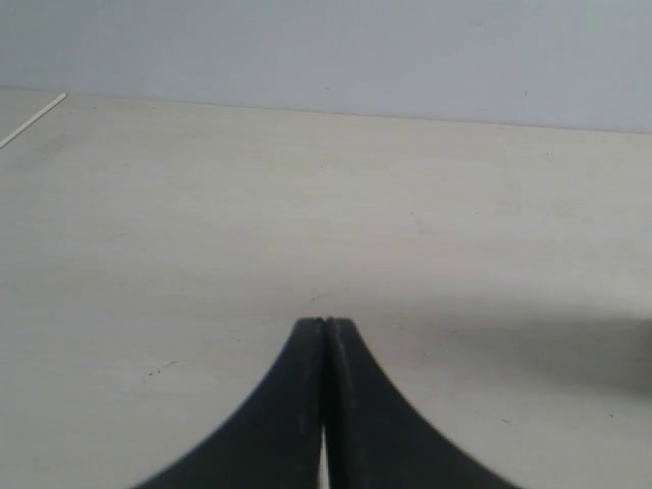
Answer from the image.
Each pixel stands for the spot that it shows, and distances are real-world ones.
The distance from pixel x=424, y=29 to pixel x=349, y=257 is 32 centimetres.
The range offset of pixel x=424, y=29 beyond pixel x=284, y=441 is 53 centimetres.
The depth of pixel x=383, y=200 minus the depth of pixel x=217, y=392 comes out to 19 centimetres.
From the lens, pixel x=349, y=257 is about 42 centimetres away.
Pixel x=469, y=175 lies at roughly 54 centimetres from the camera.
Pixel x=206, y=78 lies at roughly 64 centimetres from the camera.
